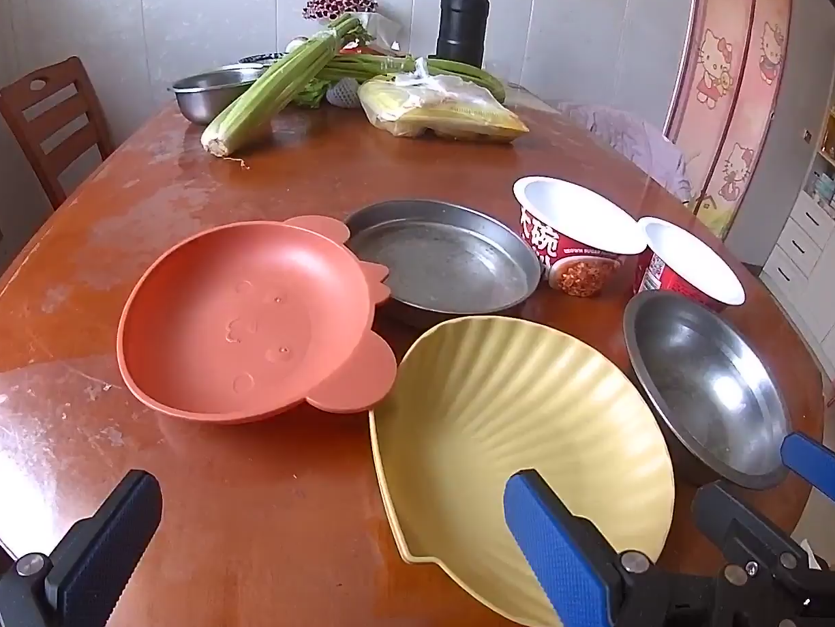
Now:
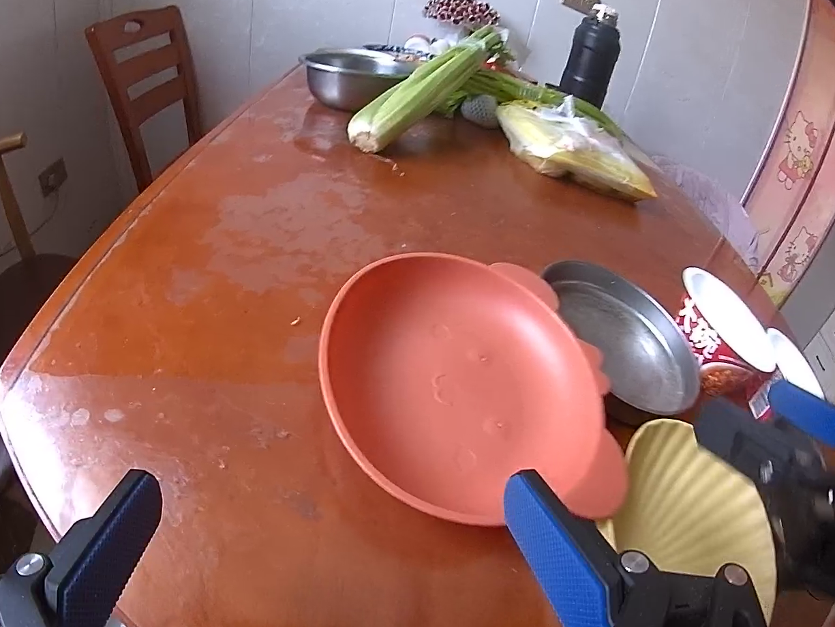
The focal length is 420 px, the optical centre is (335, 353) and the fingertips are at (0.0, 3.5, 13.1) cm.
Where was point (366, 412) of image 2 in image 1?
[160, 363]
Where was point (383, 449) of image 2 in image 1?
[169, 388]
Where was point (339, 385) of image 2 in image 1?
[133, 347]
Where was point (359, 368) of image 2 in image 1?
[161, 330]
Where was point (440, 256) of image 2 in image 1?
[241, 224]
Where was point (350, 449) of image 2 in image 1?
[134, 392]
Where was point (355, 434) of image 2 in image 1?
[140, 381]
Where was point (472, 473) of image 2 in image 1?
[249, 394]
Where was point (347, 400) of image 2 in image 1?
[140, 356]
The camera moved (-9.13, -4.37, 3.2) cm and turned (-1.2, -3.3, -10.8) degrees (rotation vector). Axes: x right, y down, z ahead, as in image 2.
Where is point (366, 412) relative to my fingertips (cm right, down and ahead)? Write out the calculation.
In image 1: (160, 363)
Lens distortion: small
Corrected for the turn = (160, 363) rotated by (1.2, 3.3, 10.8) degrees = (190, 324)
Disparity in x = 190 − 366 = -176 px
Pixels from centre = 190 − 335 = -145 px
Depth = (focal length × move right − pixels from centre × move ahead) / disparity = (420 × (-9.13) − (-145) × 3.2) / (-176) = (-3834.6 − (-464)) / (-176) = -3370.6 / (-176) = 19.2 cm
Right of the camera = (x − centre x) × depth / focal length = (366 − 335) × 19.2 / 420 = 1.4 cm
Down from the camera = (y − centre y) × depth / focal length = (412 − 353) × 19.2 / 420 = 2.7 cm
Offset = (right, down, depth) − fingertips = (1.4, 2.7, 19.2) − (0.0, 3.5, 13.1) = (1.4, -0.8, 6.1) cm
Would the fingertips close on that exact spot? no
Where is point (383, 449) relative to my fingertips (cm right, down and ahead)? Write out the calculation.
In image 1: (169, 388)
Lens distortion: small
Corrected for the turn = (169, 388) rotated by (1.2, 3.3, 10.8) degrees = (194, 350)
Disparity in x = 194 − 383 = -189 px
Pixels from centre = 194 − 335 = -141 px
Depth = (focal length × move right − pixels from centre × move ahead) / disparity = (420 × (-9.13) − (-141) × 3.2) / (-189) = (-3834.6 − (-451.2)) / (-189) = -3383.4 / (-189) = 17.9 cm
Right of the camera = (x − centre x) × depth / focal length = (383 − 335) × 17.9 / 420 = 2.0 cm
Down from the camera = (y − centre y) × depth / focal length = (449 − 353) × 17.9 / 420 = 4.1 cm
Offset = (right, down, depth) − fingertips = (2.0, 4.1, 17.9) − (0.0, 3.5, 13.1) = (2.0, 0.6, 4.8) cm
Would the fingertips close on that exact spot? no
